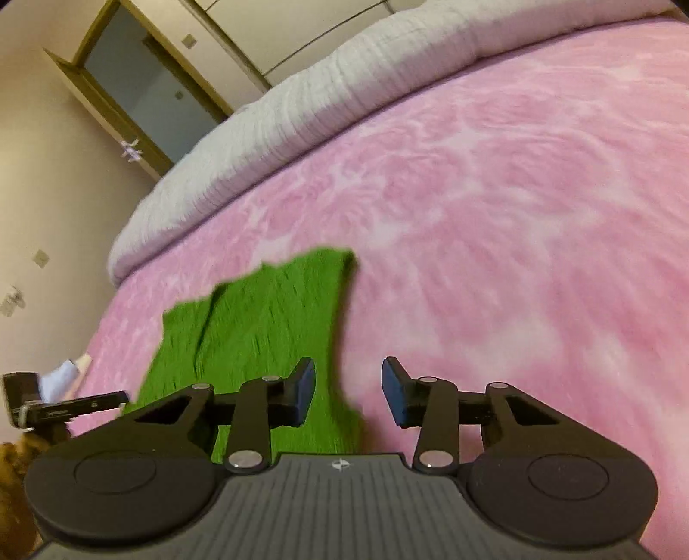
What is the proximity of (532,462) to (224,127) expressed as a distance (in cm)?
110.6

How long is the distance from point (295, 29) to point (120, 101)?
6.531 ft

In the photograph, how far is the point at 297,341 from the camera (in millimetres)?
271

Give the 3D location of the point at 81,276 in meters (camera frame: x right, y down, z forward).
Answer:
(-1.661, -0.105, 1.544)

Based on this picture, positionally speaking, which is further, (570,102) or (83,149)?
(83,149)

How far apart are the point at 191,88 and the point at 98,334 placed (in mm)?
3041

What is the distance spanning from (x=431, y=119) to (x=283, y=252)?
0.997ft

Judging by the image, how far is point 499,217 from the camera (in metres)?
0.243

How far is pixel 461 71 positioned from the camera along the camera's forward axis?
18.75 inches

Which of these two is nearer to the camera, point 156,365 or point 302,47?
point 156,365

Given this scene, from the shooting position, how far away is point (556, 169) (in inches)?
9.14

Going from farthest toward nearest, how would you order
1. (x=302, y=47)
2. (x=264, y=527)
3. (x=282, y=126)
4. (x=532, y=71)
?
(x=302, y=47) → (x=282, y=126) → (x=532, y=71) → (x=264, y=527)

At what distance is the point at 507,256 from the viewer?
21.6 centimetres

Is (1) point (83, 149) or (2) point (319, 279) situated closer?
(2) point (319, 279)

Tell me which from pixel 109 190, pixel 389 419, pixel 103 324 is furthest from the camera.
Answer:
pixel 109 190

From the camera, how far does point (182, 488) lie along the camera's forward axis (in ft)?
0.146

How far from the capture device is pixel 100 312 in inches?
63.51

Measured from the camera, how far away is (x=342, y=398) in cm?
22.4

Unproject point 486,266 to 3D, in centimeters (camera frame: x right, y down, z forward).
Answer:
(10.7, -2.0, 22.2)

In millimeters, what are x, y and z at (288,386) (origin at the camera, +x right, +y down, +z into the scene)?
(-18, 31, 102)

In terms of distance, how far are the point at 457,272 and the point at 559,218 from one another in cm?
9.6

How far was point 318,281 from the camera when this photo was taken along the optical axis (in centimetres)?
30.5

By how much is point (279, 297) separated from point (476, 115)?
1.164 feet
